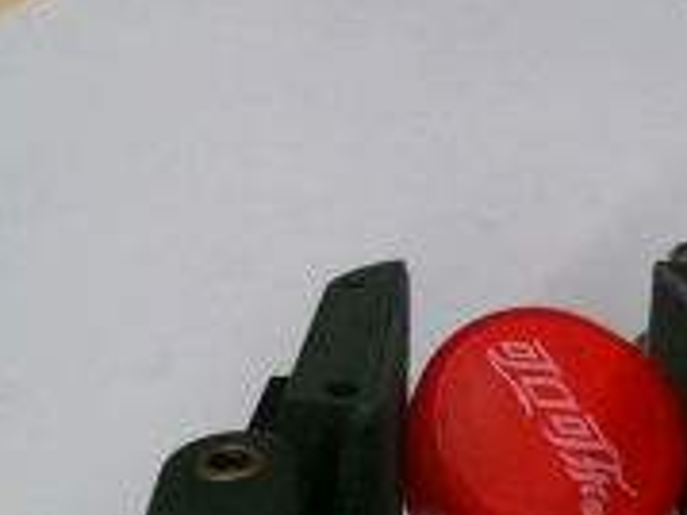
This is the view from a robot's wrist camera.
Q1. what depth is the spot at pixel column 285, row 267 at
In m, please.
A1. approx. 0.361 m

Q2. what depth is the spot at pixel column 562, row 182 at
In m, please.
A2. approx. 0.394 m

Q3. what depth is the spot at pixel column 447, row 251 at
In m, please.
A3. approx. 0.367 m

